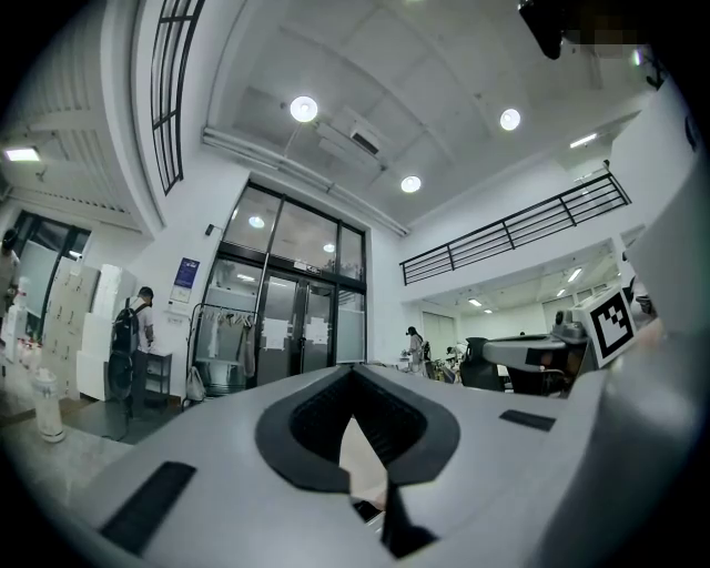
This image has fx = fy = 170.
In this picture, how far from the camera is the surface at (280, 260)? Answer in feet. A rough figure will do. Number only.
10
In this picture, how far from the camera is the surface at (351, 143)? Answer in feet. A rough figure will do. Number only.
9
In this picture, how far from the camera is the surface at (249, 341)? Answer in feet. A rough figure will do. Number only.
6
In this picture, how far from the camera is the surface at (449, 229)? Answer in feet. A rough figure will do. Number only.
13
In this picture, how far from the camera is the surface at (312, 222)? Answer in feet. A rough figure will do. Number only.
12
